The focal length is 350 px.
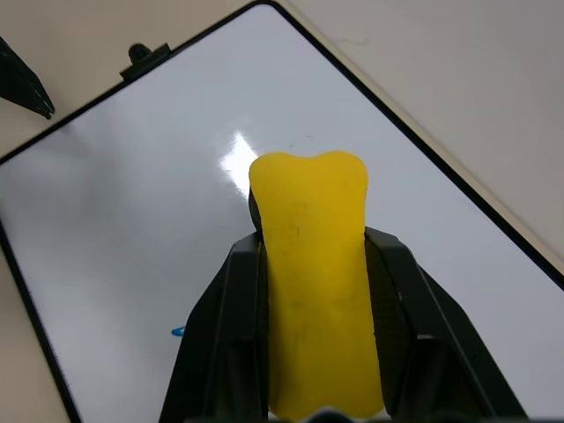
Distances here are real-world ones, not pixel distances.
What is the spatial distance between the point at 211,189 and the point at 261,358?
0.124 metres

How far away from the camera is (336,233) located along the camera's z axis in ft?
0.297

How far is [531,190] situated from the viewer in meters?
0.167

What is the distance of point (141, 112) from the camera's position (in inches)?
7.68

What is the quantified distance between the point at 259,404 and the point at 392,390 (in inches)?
1.07

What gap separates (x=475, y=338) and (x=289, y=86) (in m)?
0.160

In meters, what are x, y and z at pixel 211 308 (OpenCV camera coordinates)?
(-0.013, 0.019, 0.068)

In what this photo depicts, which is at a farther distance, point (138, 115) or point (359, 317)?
point (138, 115)

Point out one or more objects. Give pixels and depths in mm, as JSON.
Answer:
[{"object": "eraser", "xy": [313, 274], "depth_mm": 85}]

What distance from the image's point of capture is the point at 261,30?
0.203 m

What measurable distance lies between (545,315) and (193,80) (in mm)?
207

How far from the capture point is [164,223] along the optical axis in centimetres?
17.4

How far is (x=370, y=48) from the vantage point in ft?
0.649

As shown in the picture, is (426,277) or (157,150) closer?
(426,277)

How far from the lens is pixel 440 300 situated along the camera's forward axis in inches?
2.67

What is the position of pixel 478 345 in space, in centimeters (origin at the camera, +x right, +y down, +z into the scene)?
(3.7, 2.5, 6.3)

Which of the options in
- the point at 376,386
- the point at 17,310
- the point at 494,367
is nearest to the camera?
the point at 494,367

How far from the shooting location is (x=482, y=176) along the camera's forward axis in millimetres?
170
